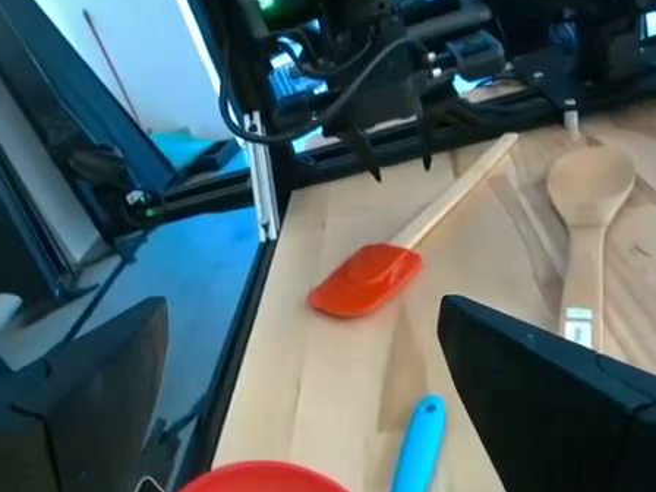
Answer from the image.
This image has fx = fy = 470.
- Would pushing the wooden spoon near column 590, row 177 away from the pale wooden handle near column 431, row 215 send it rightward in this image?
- Yes.
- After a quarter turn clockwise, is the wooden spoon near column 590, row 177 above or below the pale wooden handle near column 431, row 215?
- Below.
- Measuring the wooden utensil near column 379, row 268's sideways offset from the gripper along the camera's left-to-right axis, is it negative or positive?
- Positive.
